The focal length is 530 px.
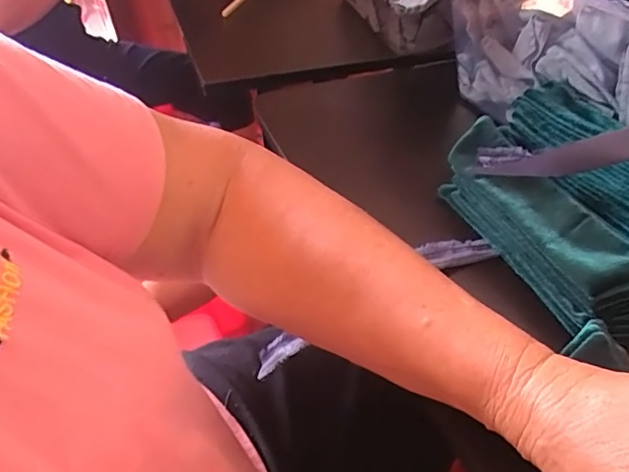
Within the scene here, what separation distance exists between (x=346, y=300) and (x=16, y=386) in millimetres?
141

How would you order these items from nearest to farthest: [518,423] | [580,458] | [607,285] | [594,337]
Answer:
[580,458]
[518,423]
[594,337]
[607,285]

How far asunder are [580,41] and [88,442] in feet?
1.284

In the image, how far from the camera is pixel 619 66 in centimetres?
34.5

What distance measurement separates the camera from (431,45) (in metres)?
0.612

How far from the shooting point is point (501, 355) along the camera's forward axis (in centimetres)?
22.8

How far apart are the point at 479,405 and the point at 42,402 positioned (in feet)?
0.554

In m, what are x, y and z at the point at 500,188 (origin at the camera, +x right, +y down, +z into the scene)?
(0.134, -0.034, 0.366)

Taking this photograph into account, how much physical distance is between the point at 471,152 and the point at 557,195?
0.250 feet

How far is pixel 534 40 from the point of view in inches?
16.24

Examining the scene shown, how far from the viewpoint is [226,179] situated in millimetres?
313

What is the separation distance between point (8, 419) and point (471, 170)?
307 mm

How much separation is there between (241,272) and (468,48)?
0.344 meters

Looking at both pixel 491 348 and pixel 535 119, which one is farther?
pixel 535 119

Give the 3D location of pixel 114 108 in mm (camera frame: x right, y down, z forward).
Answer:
(-97, -64, 285)

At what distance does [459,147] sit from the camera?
1.306 feet

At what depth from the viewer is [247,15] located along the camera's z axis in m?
1.059

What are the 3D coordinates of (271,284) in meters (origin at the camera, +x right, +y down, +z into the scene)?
(-0.022, 0.027, 0.301)

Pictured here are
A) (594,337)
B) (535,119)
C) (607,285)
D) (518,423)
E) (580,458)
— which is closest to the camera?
(580,458)

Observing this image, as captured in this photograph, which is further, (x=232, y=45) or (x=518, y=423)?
(x=232, y=45)

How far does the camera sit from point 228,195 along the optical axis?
0.313 meters

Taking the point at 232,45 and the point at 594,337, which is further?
the point at 232,45

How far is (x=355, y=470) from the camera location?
543mm
